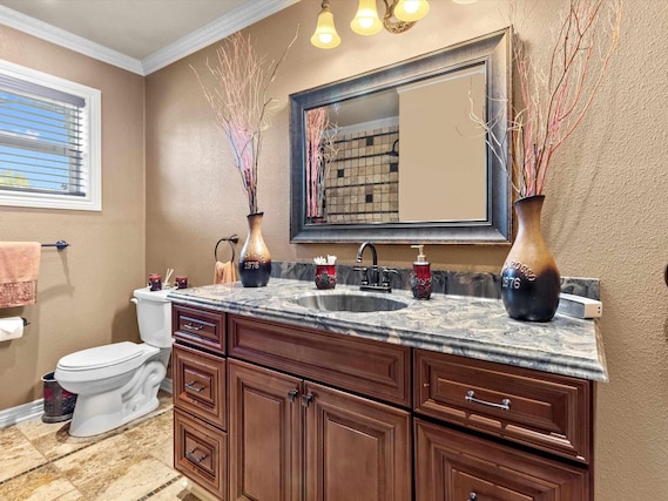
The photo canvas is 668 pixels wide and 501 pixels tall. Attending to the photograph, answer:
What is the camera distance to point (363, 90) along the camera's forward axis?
65.4 inches

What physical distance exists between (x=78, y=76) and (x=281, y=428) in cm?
279

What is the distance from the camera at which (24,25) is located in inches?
91.0

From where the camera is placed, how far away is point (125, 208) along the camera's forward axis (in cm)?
282

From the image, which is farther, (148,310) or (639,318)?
(148,310)

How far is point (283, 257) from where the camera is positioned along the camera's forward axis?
6.61ft

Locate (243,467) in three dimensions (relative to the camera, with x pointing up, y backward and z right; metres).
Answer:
(-0.81, -1.33, -0.33)

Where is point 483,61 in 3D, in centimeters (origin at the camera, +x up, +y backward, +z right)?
(72, -133, 57)

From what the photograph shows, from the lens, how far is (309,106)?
6.16 feet

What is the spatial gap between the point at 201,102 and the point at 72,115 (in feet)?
3.10

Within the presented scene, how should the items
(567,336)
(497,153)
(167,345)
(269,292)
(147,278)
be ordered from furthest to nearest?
(147,278) → (167,345) → (269,292) → (497,153) → (567,336)

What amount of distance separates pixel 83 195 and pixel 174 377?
1768 millimetres

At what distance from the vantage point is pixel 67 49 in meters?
2.51

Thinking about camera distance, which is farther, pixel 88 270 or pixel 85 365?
pixel 88 270

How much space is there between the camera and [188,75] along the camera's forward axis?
255 cm

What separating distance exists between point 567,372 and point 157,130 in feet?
9.88

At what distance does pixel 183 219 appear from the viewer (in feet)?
8.51

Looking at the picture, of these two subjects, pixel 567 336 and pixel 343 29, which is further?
pixel 343 29

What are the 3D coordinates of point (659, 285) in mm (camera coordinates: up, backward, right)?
(-108, -1053, 1000)

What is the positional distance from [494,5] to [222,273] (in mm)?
1874

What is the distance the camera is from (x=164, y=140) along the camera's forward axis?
2.74 m

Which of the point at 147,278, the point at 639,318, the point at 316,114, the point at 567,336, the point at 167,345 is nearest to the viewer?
the point at 567,336

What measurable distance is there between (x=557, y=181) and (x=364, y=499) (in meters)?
1.19
